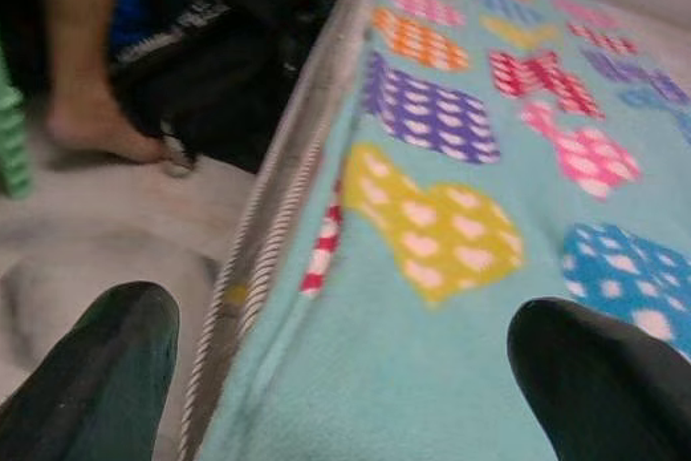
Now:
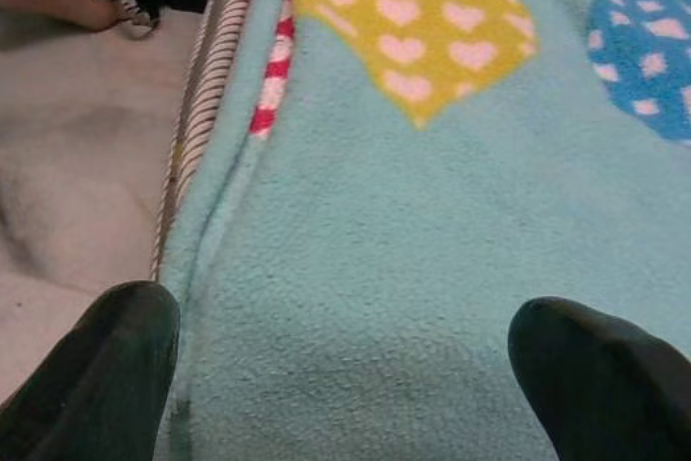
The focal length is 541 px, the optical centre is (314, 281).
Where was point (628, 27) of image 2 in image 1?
[592, 257]
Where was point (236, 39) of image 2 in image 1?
[292, 215]
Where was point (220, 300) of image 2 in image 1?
[270, 418]
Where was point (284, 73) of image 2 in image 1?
[329, 248]
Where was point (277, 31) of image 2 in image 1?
[326, 214]
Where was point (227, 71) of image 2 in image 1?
[284, 238]
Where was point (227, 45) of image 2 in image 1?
[286, 219]
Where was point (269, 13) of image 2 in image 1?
[322, 200]
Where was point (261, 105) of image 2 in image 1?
[309, 270]
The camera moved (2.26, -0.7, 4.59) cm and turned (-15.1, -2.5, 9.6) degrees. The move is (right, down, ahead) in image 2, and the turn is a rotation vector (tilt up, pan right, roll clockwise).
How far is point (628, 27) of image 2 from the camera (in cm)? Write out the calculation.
In image 1: (592, 257)
Lens distortion: small
With the camera's turn undone = (592, 257) rotated by (15.1, 2.5, -9.6) degrees = (620, 54)
Parallax in y = 54 − 27 = 27 px
Pixels from centre = 54 − 281 = -227 px
Depth = (focal length × move down − pixels from centre × move ahead) ÷ parallax = (541 × (-0.7) − (-227) × 4.59) ÷ 27 = (-378.7 − (-1041.93)) ÷ 27 = 663.23 ÷ 27 = 24.6 cm
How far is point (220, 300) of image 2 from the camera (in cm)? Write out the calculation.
In image 1: (270, 418)
Lens distortion: small
With the camera's turn undone = (270, 418) rotated by (15.1, 2.5, -9.6) degrees = (306, 276)
Parallax in x = 306 − 220 = 86 px
Pixels from centre = 306 − 314 = -8 px
Depth = (focal length × move right − pixels from centre × move ahead) ÷ parallax = (541 × 2.26 − (-8) × 4.59) ÷ 86 = (1222.66 − (-36.72)) ÷ 86 = 1259.38 ÷ 86 = 14.6 cm
